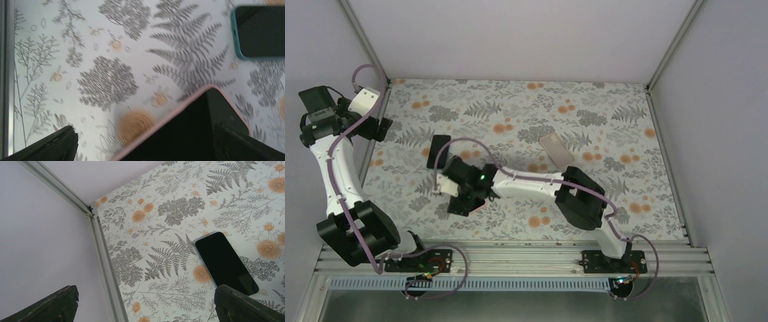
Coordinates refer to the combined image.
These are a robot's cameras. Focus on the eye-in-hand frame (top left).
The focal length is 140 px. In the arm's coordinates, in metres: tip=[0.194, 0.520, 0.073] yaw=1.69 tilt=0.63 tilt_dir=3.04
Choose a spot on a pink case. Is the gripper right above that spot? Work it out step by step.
Pink case: pixel (191, 134)
Going straight down, the gripper lands at: (137, 122)
Error right in the picture: about 0.056 m
Error up in the picture: about -0.013 m
Picture right, in the arm's axes = (cos(yaw), sin(yaw)) = (cos(1.69), sin(1.69)) = (-0.119, 0.993)
Picture up, in the arm's axes = (-sin(yaw), cos(yaw)) = (-0.993, -0.119)
Move = error right * picture right + error up * picture up = 0.056 * (-0.119, 0.993) + (-0.013) * (-0.993, -0.119) = (0.006, 0.057) m
New position = tip + move = (0.194, 0.520) + (0.006, 0.057) = (0.200, 0.577) m
Distance to move = sqrt(0.006^2 + 0.057^2) = 0.057 m
Lined up (within 0.02 m)? 0.057 >= 0.02, so no
